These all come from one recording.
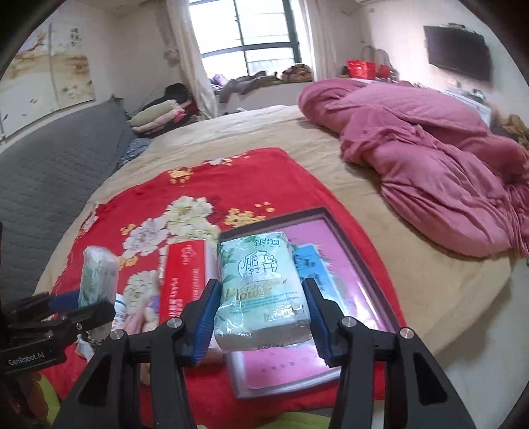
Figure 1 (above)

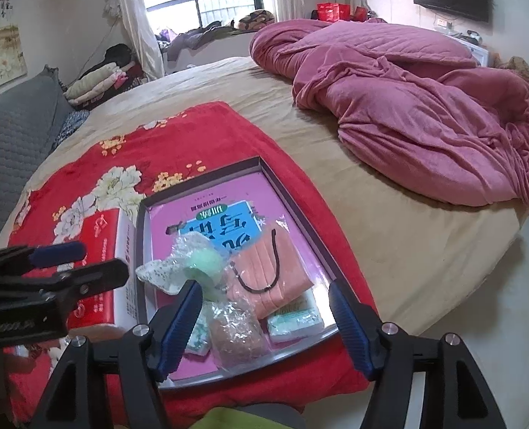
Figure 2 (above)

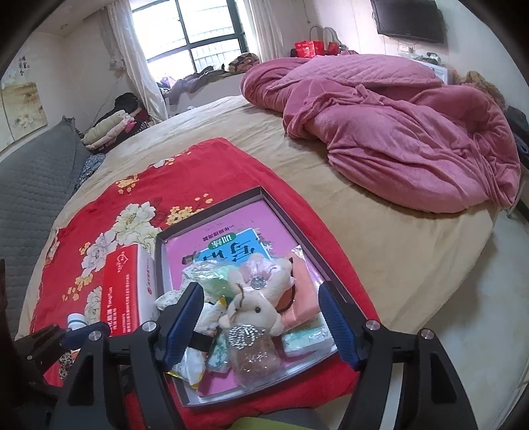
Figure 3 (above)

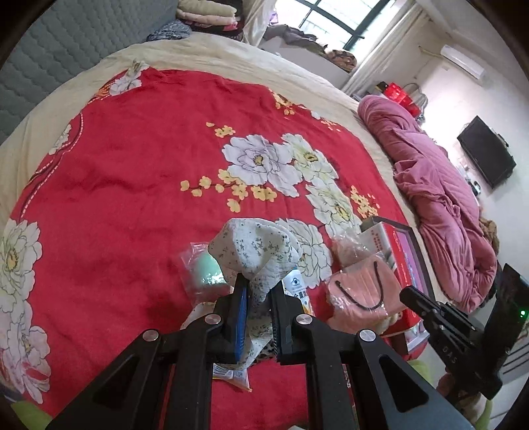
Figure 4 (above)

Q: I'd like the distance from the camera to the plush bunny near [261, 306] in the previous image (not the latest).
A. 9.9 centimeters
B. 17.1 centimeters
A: B.
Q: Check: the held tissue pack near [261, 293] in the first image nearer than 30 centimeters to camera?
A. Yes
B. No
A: A.
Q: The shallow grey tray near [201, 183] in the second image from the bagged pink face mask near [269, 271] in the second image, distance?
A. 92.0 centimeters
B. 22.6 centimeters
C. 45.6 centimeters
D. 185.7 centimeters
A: B.
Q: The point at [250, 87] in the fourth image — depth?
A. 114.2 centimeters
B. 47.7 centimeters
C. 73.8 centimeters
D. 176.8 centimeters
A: B.
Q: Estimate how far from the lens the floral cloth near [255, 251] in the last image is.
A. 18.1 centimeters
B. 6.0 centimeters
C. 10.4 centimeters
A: C.
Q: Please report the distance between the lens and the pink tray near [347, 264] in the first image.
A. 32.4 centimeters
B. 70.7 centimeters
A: A.
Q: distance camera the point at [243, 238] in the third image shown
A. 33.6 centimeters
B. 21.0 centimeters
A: A.
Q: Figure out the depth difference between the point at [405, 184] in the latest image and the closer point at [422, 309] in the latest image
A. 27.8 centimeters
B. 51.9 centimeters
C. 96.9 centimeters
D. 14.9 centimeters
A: B.
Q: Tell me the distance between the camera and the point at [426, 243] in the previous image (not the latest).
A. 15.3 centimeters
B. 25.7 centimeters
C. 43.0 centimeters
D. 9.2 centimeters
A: B.
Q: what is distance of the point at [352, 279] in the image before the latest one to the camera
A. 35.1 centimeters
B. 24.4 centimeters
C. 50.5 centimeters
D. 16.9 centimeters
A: B.
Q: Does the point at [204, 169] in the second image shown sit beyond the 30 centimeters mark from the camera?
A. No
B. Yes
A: B.
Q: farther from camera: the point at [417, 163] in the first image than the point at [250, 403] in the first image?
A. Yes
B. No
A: A.
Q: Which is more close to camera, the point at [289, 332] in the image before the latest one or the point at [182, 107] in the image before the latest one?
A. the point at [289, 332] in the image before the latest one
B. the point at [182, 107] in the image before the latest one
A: A.
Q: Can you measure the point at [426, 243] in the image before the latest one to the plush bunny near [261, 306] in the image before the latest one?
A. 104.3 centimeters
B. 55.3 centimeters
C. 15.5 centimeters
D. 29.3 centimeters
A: D.
